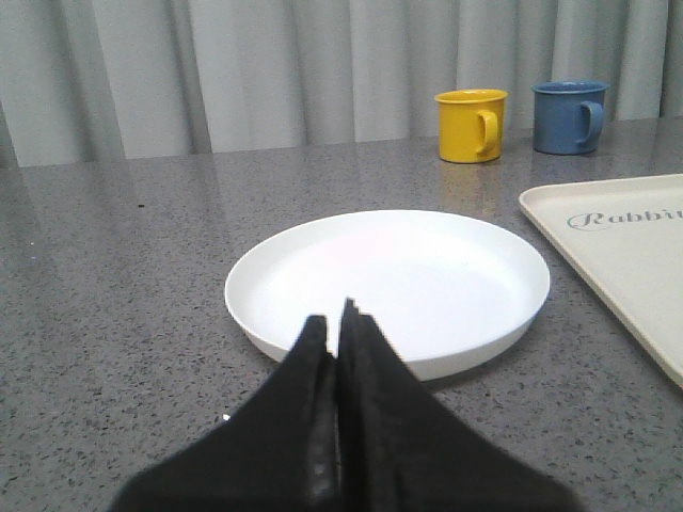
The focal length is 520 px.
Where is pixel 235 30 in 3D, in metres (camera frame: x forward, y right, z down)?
(0.658, -0.134, -0.253)

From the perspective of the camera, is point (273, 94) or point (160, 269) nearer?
point (160, 269)

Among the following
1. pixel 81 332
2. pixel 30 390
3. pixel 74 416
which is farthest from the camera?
pixel 81 332

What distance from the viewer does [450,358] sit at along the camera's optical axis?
230 mm

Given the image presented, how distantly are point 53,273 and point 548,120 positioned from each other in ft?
1.617

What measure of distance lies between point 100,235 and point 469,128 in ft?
1.220

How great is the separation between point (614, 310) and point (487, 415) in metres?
0.102

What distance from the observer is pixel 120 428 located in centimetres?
22.9

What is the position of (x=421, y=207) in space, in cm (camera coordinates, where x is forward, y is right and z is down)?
(46.1, 6.9, -2.2)

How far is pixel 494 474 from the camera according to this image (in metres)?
0.062

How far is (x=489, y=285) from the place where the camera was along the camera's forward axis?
12.39 inches

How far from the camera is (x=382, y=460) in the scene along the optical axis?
0.220ft

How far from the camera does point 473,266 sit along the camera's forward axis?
339mm

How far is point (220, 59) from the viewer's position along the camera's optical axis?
670 millimetres

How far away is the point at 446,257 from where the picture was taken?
35.5 cm

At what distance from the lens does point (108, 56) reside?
0.666 meters

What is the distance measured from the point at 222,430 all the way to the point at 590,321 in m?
0.250

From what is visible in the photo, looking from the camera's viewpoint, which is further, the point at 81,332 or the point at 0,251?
the point at 0,251

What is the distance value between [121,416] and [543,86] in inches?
21.49

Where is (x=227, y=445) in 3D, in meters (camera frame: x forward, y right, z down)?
(0.067, -0.015, 0.027)

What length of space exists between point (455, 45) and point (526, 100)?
12.3 cm

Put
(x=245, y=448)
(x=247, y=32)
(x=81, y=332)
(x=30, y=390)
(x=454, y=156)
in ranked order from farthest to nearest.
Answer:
(x=247, y=32), (x=454, y=156), (x=81, y=332), (x=30, y=390), (x=245, y=448)

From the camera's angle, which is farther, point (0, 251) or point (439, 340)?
point (0, 251)
